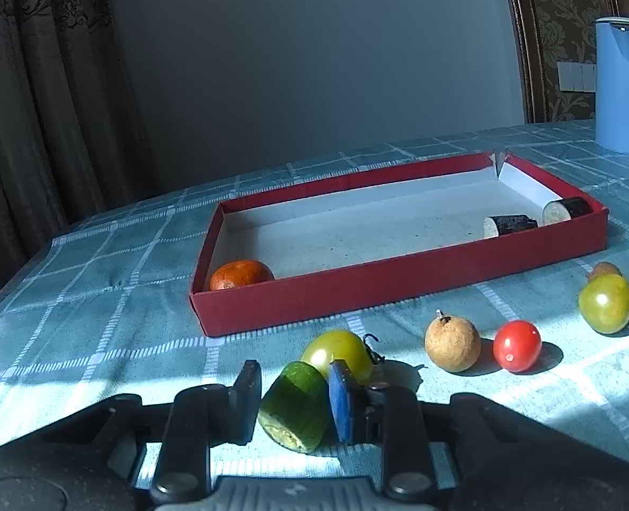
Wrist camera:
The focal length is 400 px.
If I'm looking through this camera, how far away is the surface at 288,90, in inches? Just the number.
45.2
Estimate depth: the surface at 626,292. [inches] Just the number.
6.6
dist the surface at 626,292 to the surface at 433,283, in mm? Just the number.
123
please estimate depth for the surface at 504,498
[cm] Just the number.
5.2
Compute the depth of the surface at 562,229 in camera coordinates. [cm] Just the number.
23.8
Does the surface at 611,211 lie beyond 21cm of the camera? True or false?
True.
